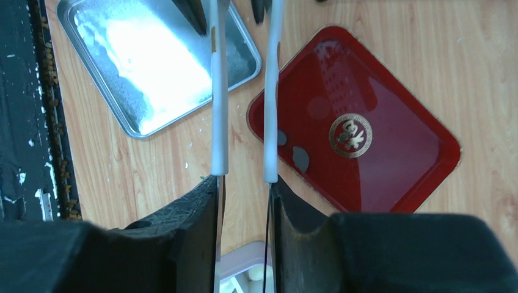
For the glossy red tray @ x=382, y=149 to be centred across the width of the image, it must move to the left.
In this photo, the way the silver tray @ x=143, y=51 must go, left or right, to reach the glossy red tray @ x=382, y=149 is right.
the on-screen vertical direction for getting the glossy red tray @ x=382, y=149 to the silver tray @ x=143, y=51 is up
